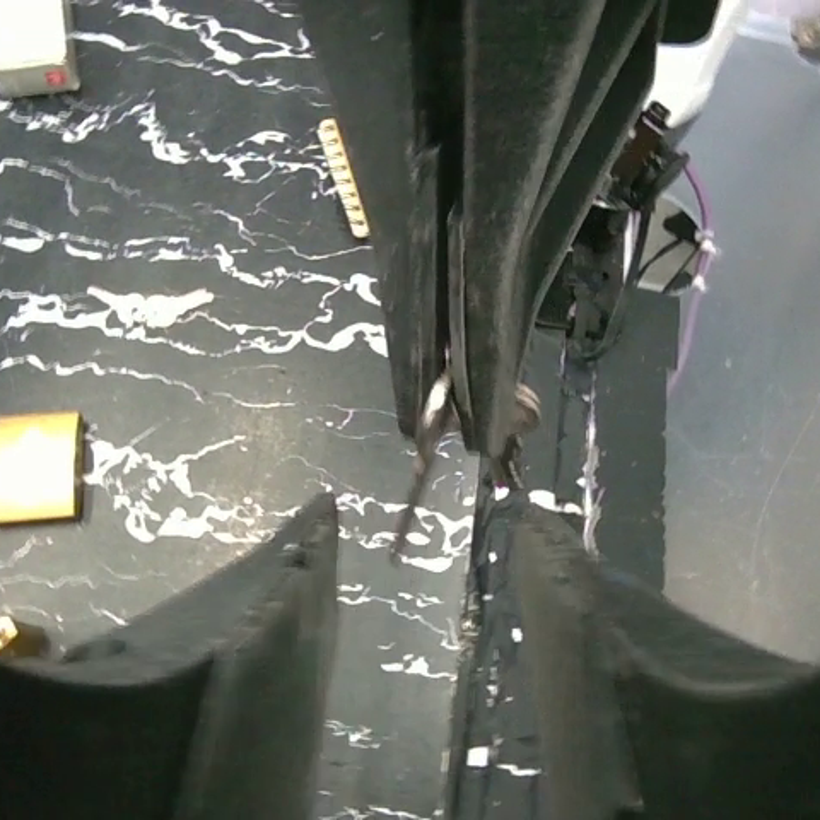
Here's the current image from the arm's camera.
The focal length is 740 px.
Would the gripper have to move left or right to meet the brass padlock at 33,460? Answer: Left for the brass padlock at 33,460.
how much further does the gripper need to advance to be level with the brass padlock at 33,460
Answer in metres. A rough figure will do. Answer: About 0.19 metres.
